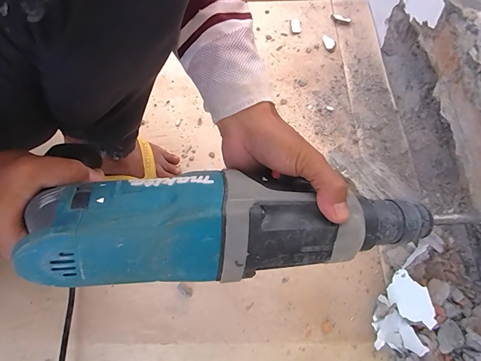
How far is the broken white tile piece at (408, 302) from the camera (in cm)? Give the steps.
Endpoints: (390, 283), (437, 323)
True span ≈ 7.8 cm
Span in the image = √((437 − 390)² + (323 − 283)²) = 62 px
Focal length ≈ 320 px
Depth = focal length × true span / span in the image = 320 × 7.8 / 62 = 40.3 cm
